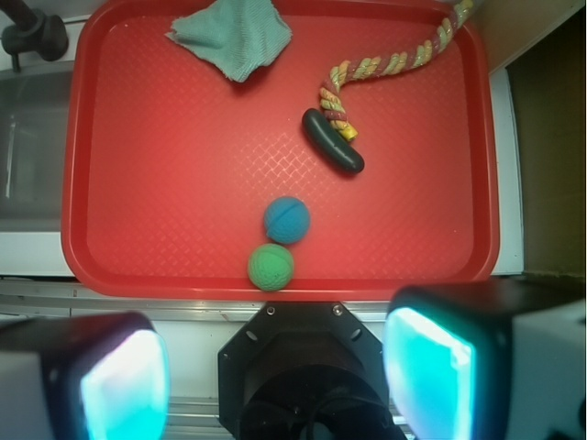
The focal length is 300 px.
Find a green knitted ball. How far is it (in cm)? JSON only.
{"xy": [271, 266], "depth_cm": 24.5}
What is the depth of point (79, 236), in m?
0.27
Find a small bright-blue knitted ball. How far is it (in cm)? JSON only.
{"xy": [287, 221], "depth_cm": 25.0}
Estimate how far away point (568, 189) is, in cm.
24.6
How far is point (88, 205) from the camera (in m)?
0.28
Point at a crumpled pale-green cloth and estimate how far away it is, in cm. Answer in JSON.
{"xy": [234, 36], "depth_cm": 27.5}
